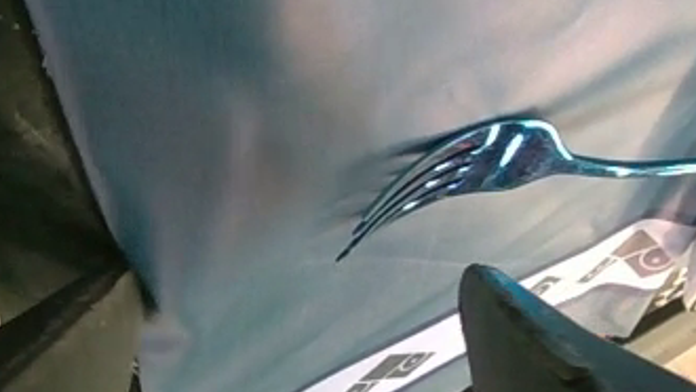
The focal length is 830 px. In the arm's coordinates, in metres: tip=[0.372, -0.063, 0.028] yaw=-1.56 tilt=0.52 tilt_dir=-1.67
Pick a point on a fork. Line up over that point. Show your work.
Fork: pixel (500, 154)
Where the gripper would land: (263, 231)
Gap right in the image ≈ 0.057 m
Gap up in the image ≈ -0.009 m, ignoring height (the point only appears above the landing spot because of the viewpoint)
Image right, in the arm's axes = (cos(yaw), sin(yaw)) = (cos(-1.56), sin(-1.56)) = (0.011, -1.000)
Image up, in the arm's axes = (-sin(yaw), cos(yaw)) = (1.000, 0.011)
Move = gap right × image right + gap up × image up = 0.057 × (0.011, -1.000) + (-0.009) × (1.000, 0.011) = (-0.008, -0.057) m
New position = tip + move = (0.372, -0.063) + (-0.008, -0.057) = (0.364, -0.120) m
Length of the move = √((-0.008)² + (-0.057)²) = 0.058 m
Lined up already (within 0.02 m)? 0.058 ≥ 0.02, so no
